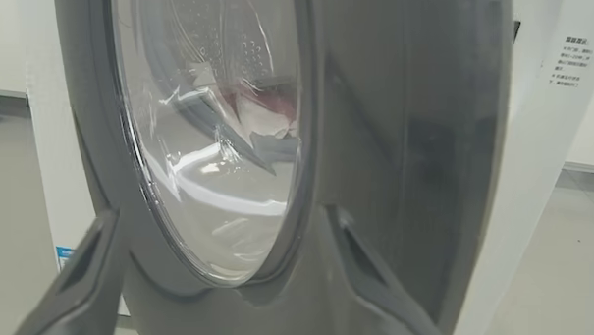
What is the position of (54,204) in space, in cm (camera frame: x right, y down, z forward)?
(-28.0, 4.6, 52.6)

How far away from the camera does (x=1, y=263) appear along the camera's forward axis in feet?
2.242

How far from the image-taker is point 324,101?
0.135 meters

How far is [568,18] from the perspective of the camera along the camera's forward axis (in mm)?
428

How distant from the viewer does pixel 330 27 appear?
0.125 metres

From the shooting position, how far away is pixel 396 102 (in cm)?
11.9

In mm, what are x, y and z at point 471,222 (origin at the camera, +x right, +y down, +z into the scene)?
(40, 13, 124)

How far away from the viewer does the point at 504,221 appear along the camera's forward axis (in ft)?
1.744

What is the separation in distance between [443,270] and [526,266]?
2.797 feet

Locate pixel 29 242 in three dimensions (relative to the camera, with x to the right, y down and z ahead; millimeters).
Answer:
(-434, 126, 736)

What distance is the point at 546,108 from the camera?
0.470 metres

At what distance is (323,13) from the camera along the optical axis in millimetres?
125

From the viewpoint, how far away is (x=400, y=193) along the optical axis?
127mm
